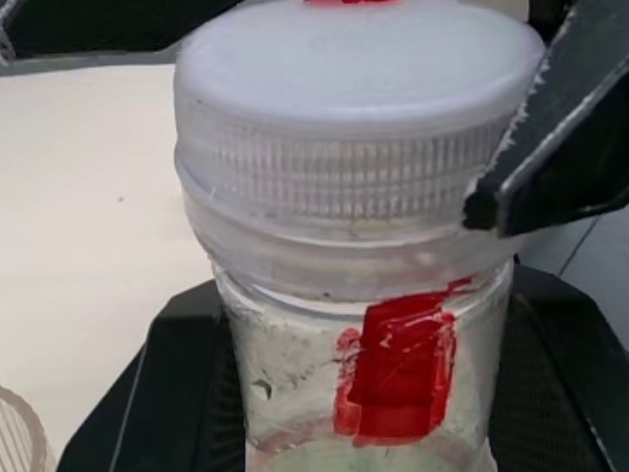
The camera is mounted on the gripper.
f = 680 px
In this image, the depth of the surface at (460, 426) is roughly 78 mm.
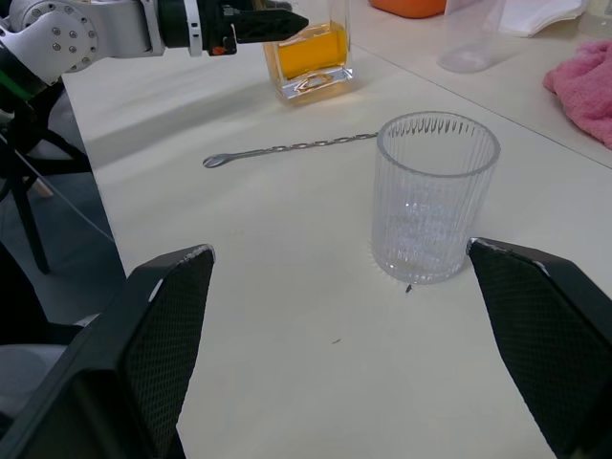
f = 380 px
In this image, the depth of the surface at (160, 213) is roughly 326 mm.
